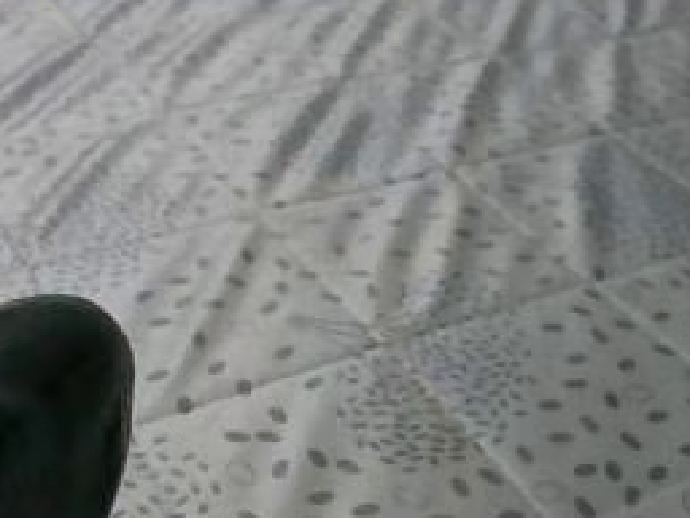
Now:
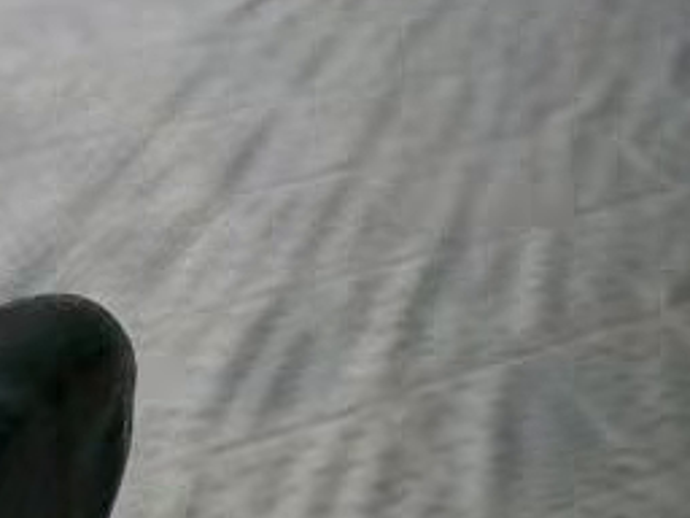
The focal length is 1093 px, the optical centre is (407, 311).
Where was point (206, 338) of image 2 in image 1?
[254, 118]
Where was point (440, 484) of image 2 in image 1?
[530, 236]
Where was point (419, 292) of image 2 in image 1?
[481, 86]
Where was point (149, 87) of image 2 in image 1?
out of view
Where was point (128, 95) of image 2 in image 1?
out of view
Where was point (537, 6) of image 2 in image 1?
out of view
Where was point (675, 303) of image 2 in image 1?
out of view
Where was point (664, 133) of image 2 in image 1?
out of view
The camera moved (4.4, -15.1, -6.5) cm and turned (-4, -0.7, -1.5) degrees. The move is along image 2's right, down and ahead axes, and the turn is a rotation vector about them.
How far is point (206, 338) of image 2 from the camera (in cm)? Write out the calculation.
Match in image 1: (254, 118)
Lens distortion: small
With the camera's turn undone = (254, 118) rotated by (4, 0.7, 1.5) degrees = (272, 35)
Parallax in y = 35 - 338 = -303 px
Pixels from centre = 35 - 311 = -276 px
Depth = (focal length * move down - pixels from centre * move ahead) / parallax = (1093 * (-15.1) - (-276) * (-6.5)) / (-303) = (-16504.3 - 1794) / (-303) = -18298.3 / (-303) = 60.4 cm
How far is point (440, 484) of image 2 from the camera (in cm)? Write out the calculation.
Match in image 1: (530, 236)
Lens distortion: small
With the camera's turn undone = (530, 236) rotated by (4, 0.7, 1.5) degrees = (547, 162)
Parallax in y = 162 - 484 = -322 px
Pixels from centre = 162 - 311 = -149 px
Depth = (focal length * move down - pixels from centre * move ahead) / parallax = (1093 * (-15.1) - (-149) * (-6.5)) / (-322) = (-16504.3 - 968.5) / (-322) = -17472.8 / (-322) = 54.3 cm
